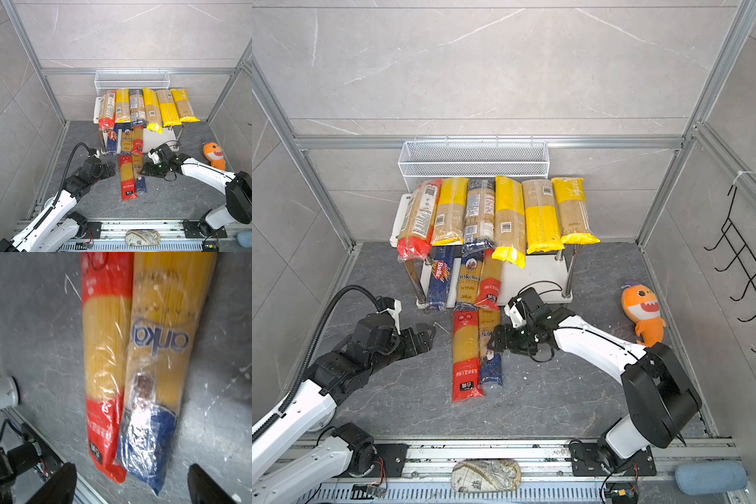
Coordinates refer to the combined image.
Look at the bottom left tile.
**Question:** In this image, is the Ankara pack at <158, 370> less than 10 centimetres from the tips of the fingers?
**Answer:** Yep.

